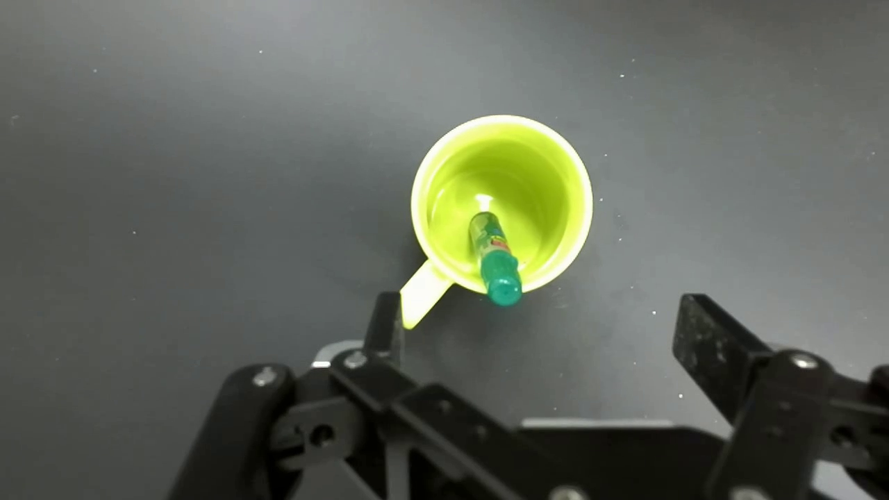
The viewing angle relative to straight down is 3°.
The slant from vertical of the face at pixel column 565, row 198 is 2°.
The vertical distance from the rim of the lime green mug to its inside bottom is 9 cm.
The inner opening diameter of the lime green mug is 8 cm.
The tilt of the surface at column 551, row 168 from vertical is 2°.
